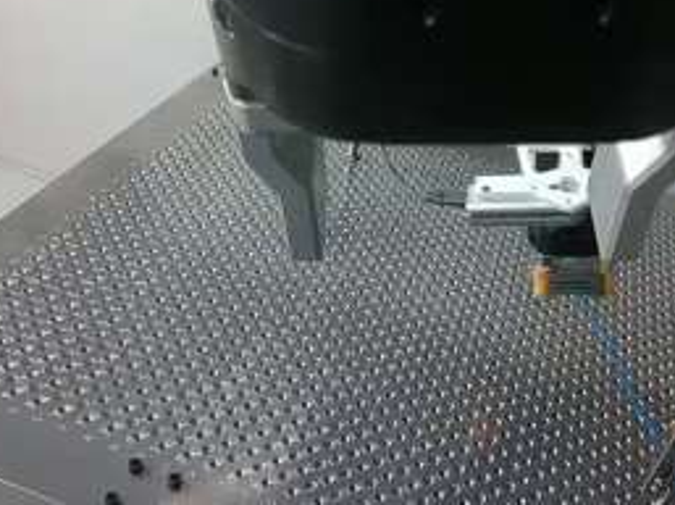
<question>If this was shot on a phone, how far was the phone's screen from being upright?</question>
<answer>36 degrees</answer>
